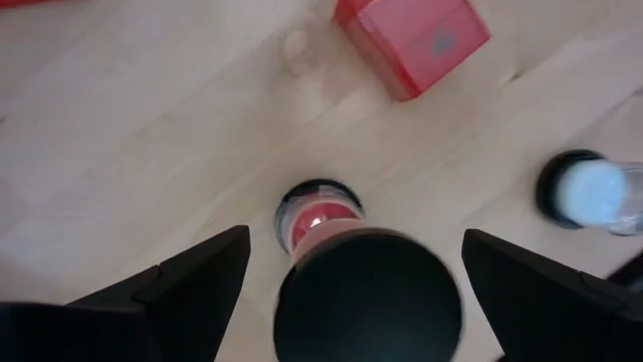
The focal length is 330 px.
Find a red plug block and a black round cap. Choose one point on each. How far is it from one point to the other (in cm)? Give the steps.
Red plug block: pixel (416, 36), depth ≈ 14.0 cm
Black round cap: pixel (369, 308), depth ≈ 7.2 cm
Difference across the image ≈ 9.6 cm
Depth difference = 14.0 - 7.2 = 6.8 cm
Total distance = √(difference across the image² + depth difference²) = √(9.6² + 6.8²) = 11.8 cm
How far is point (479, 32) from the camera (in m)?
0.14
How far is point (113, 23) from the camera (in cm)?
14.7
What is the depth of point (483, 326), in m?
0.20
